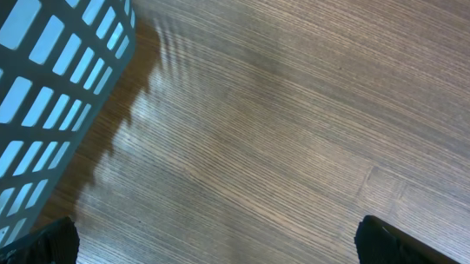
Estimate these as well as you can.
Question: how far are the fingertips from the basket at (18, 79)?
a) 5 inches b) 9 inches
Answer: a)

